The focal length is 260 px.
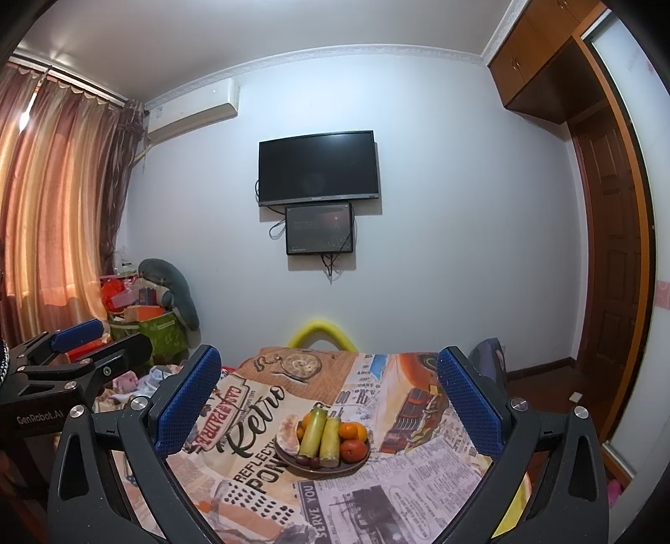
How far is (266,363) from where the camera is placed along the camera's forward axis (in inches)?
30.73

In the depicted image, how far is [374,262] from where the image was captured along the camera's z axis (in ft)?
4.98

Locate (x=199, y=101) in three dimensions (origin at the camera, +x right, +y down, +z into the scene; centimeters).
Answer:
(-95.0, -131.0, 141.5)

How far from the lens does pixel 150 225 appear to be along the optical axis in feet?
5.55

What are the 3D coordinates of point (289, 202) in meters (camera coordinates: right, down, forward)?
(-0.224, -0.443, 1.474)

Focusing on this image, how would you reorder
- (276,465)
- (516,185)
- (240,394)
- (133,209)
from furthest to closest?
(133,209)
(516,185)
(240,394)
(276,465)

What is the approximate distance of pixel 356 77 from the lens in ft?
4.60

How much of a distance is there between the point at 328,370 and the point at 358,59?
1.99m

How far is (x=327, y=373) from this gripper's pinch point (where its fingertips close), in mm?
689

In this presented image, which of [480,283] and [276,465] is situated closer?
[276,465]

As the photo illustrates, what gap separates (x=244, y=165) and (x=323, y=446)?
1.67m

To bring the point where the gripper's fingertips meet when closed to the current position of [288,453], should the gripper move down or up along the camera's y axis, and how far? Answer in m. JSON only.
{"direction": "down", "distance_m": 0.298}

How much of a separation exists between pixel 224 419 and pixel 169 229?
1.65 metres

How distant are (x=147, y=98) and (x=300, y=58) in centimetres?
140.7

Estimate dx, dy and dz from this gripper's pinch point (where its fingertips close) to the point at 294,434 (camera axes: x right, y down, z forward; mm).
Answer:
(-66, 276, 316)

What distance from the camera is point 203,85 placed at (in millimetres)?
1497

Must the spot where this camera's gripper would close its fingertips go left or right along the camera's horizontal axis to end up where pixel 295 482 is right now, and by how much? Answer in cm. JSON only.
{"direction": "left", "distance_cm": 5.7}

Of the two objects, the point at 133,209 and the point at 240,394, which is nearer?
the point at 240,394

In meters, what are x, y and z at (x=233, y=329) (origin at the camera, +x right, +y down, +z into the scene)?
(-0.640, 0.353, 1.667)

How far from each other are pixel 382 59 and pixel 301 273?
5.521 feet

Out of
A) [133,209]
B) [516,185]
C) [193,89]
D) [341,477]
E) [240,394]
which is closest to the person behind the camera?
[341,477]

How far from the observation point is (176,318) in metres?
1.58

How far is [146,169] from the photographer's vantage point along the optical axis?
167.4 cm

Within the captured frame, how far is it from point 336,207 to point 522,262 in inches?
51.35

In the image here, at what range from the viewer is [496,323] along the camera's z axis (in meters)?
1.45

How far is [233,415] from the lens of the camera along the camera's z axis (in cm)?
54.5

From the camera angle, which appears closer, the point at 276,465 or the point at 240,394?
the point at 276,465
